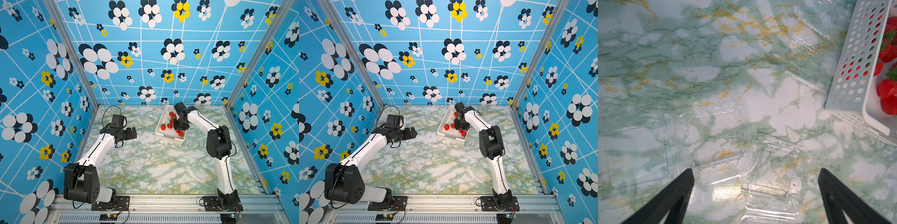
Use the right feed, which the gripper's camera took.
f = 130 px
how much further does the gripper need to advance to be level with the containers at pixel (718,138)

Around 10.0 cm.

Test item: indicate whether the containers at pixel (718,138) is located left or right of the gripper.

Left.

